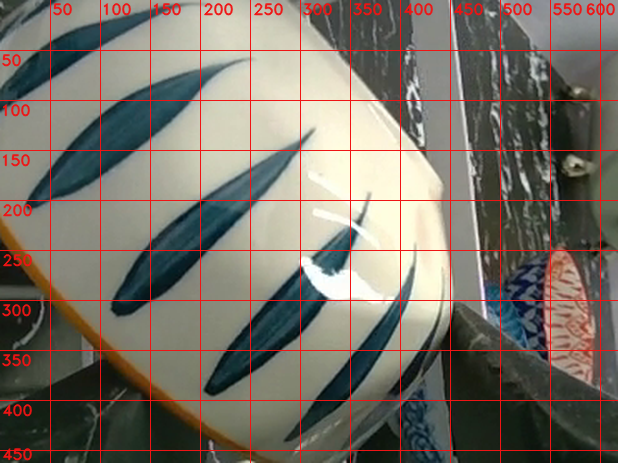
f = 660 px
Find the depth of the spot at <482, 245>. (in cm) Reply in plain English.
The spot at <482, 245> is at a depth of 49.6 centimetres.
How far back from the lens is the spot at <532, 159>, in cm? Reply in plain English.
The estimated depth of the spot at <532, 159> from the camera is 63.2 centimetres.
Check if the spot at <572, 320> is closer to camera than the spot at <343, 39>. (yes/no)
No.
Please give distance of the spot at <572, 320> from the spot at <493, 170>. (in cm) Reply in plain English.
Going straight from the spot at <572, 320> to the spot at <493, 170> covers 13.7 centimetres.
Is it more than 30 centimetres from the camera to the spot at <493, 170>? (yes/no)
Yes.
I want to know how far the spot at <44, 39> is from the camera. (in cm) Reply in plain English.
In this image, the depth of the spot at <44, 39> is roughly 9.4 centimetres.
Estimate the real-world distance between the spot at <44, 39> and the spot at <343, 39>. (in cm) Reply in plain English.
The spot at <343, 39> lies at a distance from the spot at <44, 39> of about 29.4 centimetres.
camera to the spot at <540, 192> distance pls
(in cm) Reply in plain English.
The z-distance from the camera to the spot at <540, 192> is 63.7 centimetres.
